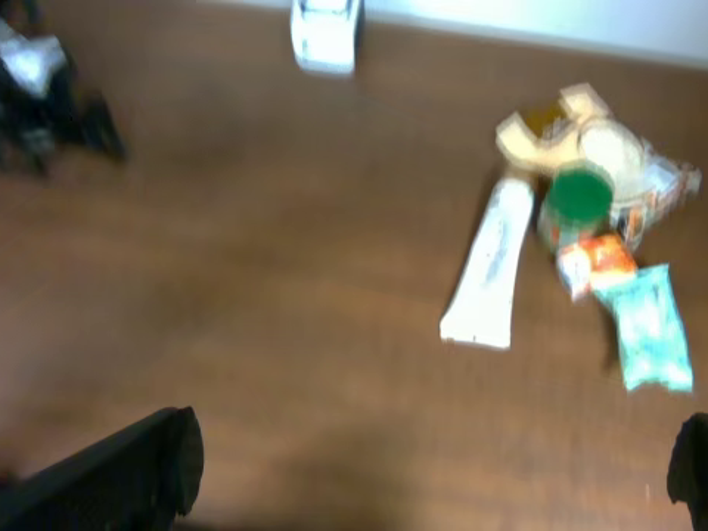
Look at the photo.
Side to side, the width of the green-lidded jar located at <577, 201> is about 6.9 cm.
